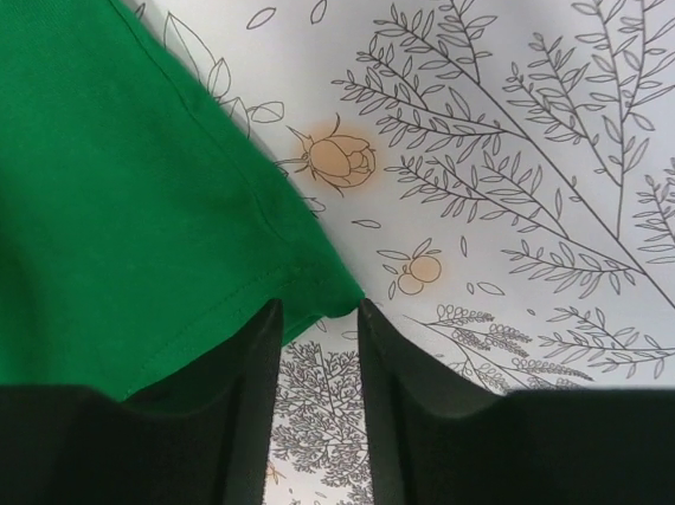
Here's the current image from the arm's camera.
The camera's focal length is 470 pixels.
Work out how far the spot at (30, 303) is from the camera's viewpoint.
A: 16.9cm B: 74.2cm C: 35.4cm D: 155.5cm
A
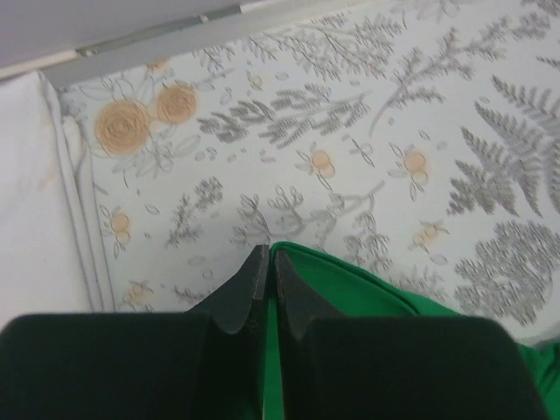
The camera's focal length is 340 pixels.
Work out how far the spot at (80, 158) is from the camera's viewpoint.
A: 38.5cm B: 22.7cm
B
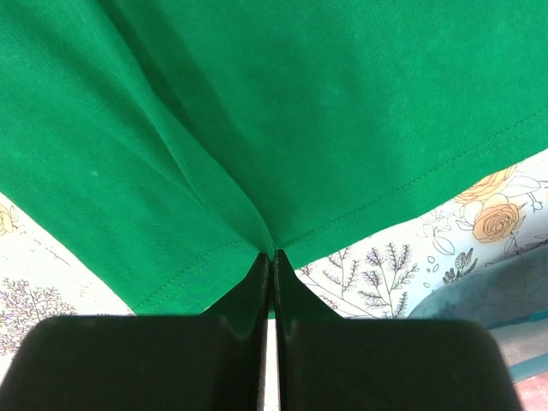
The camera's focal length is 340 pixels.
Work out how far the spot at (76, 82) is from the camera's viewpoint.
A: 28.6cm B: 13.1cm
B
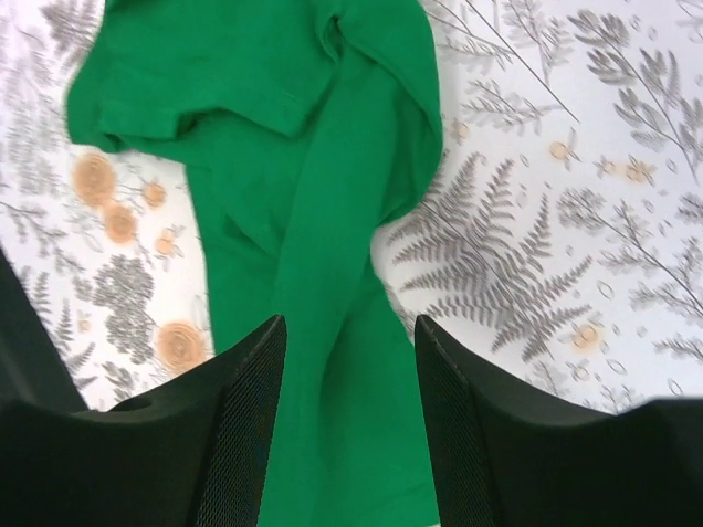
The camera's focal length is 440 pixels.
Work out how far the spot at (140, 348) is from the camera's viewpoint.
A: 33.6cm B: 59.8cm
A
